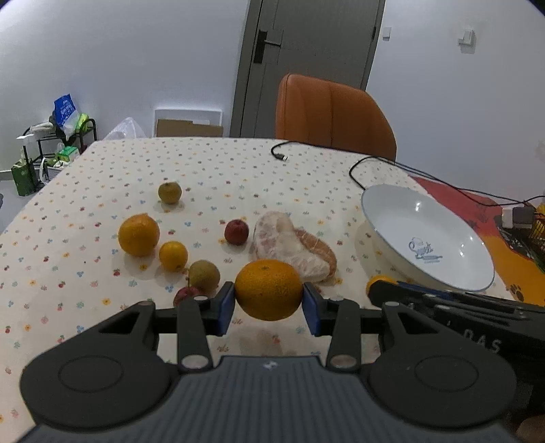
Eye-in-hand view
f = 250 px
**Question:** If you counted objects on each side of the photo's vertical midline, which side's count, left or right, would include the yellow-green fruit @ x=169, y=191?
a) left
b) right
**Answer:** a) left

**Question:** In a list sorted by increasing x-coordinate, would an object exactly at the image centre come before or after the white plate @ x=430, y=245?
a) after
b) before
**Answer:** b) before

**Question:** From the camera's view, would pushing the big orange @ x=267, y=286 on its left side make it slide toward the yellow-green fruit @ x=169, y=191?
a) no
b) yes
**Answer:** a) no

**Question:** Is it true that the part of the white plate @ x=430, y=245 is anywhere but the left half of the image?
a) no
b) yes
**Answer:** b) yes

